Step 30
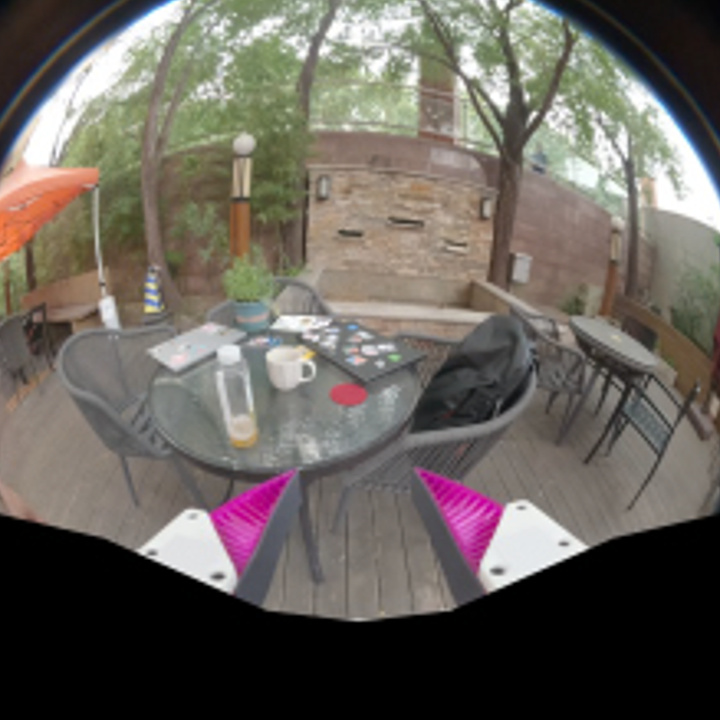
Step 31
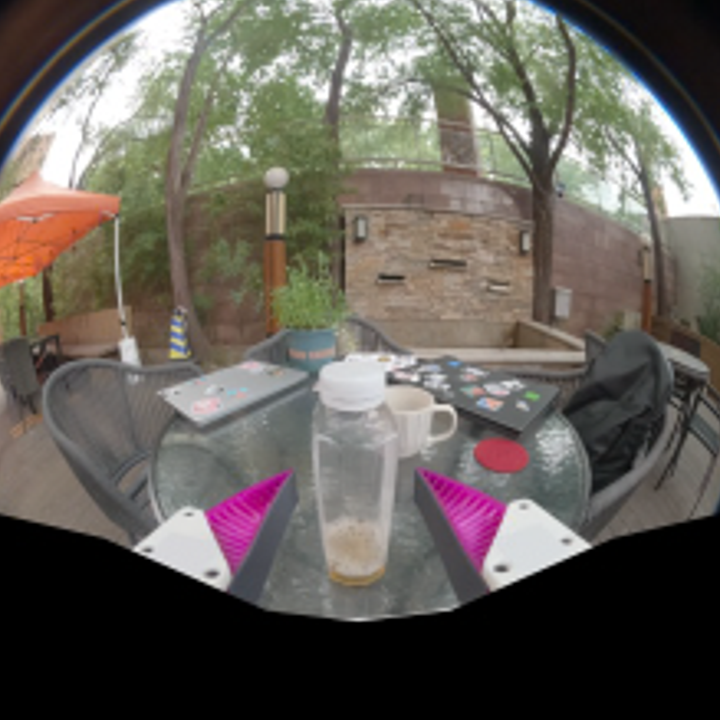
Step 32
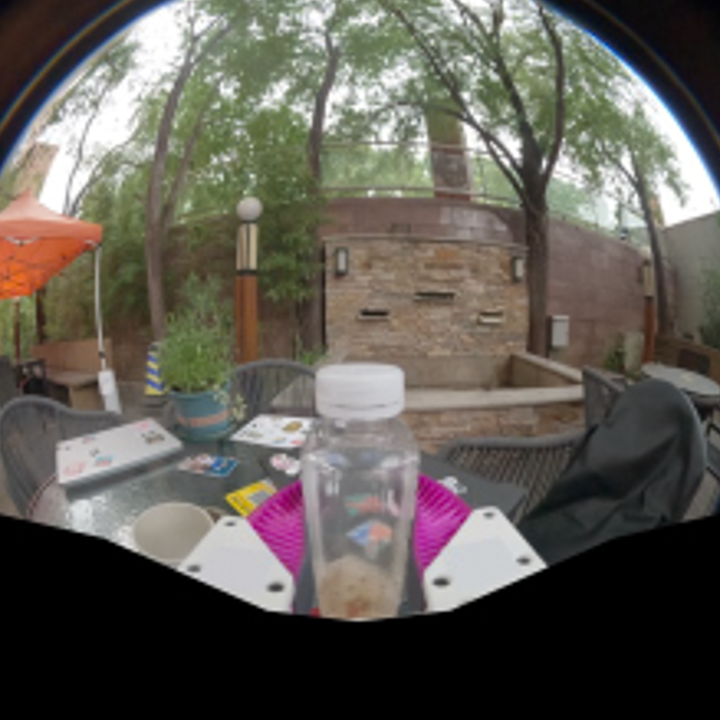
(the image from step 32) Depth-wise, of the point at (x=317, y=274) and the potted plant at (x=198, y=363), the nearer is the potted plant at (x=198, y=363).
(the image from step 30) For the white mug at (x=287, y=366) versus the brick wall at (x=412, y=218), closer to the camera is the white mug.
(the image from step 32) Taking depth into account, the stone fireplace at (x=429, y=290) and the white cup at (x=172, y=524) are 10.8ft apart.
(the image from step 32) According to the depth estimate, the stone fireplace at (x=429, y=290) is 10.5ft from the camera.
